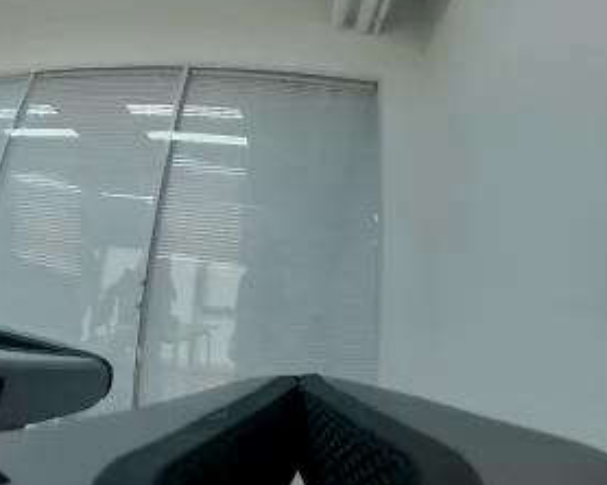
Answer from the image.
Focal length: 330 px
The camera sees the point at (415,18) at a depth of 1.73 m.
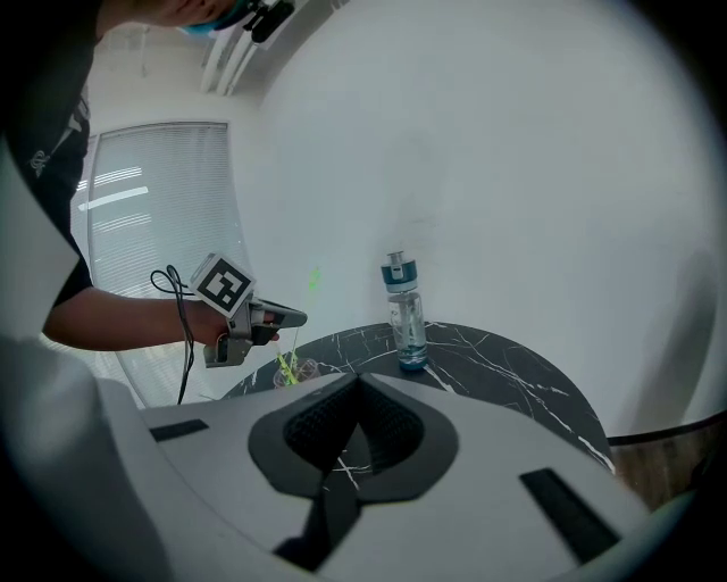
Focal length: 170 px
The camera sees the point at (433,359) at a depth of 0.38 m.
